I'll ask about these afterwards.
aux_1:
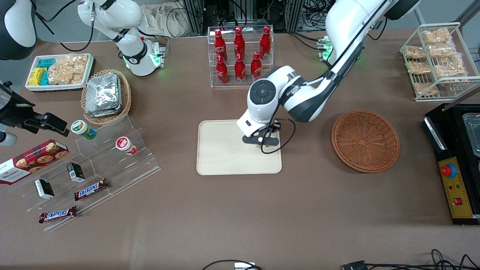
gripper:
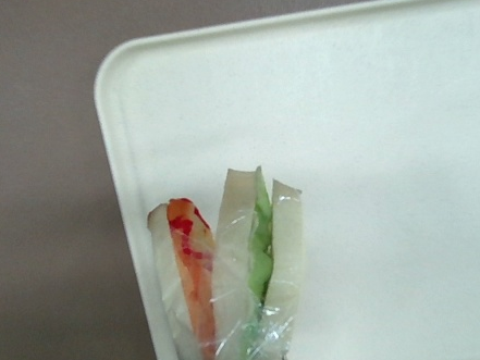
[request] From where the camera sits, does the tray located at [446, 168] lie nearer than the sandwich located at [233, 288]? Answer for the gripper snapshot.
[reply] No
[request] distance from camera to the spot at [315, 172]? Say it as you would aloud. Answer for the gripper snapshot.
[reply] Eleven inches
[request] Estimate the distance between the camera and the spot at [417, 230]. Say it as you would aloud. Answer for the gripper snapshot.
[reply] Eleven inches
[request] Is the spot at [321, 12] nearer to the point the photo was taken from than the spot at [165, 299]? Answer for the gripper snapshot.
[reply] No
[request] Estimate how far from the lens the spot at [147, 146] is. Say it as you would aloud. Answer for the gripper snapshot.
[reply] Twelve inches
